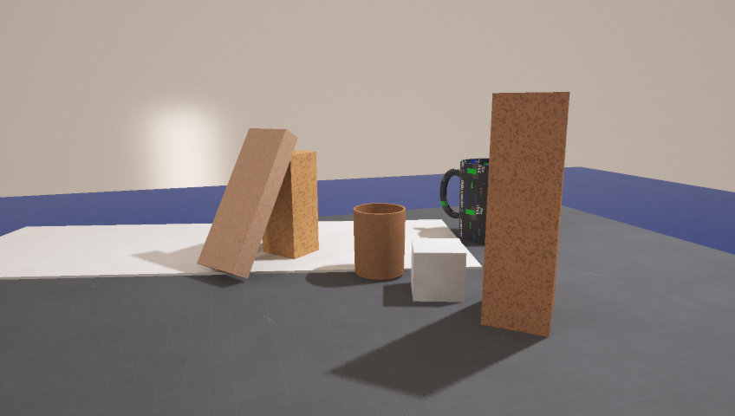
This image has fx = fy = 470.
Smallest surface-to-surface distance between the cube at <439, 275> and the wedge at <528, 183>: 2.3 cm
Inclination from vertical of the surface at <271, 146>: 31°
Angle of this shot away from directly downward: 78°
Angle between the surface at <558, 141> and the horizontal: 90°
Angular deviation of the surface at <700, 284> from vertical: 90°
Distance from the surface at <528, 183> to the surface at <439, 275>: 12.6 cm
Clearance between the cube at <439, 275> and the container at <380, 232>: 1.4 cm
